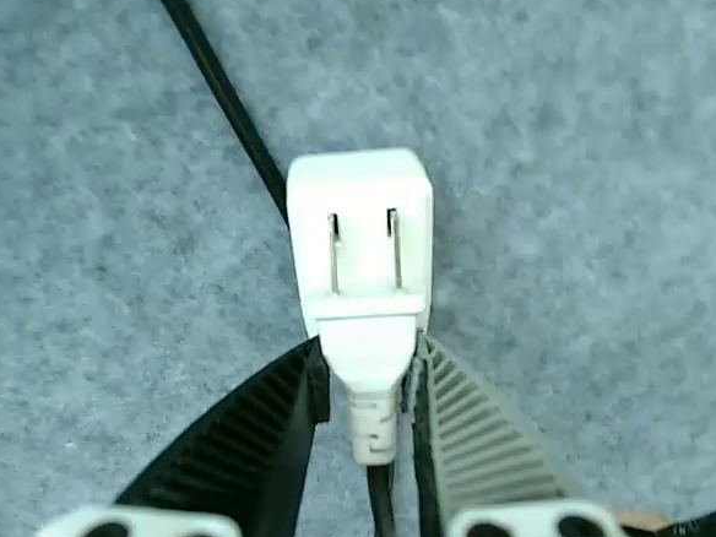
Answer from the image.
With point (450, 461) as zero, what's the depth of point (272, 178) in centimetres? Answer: 4.0cm
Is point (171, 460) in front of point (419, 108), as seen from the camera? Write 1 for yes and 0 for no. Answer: 1
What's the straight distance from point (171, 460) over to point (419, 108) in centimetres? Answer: 8.5cm
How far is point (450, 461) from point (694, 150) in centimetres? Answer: 9.4cm
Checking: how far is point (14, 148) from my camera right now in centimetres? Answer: 12.6cm
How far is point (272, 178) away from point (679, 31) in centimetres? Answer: 9.1cm
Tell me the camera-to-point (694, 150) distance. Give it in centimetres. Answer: 12.8cm
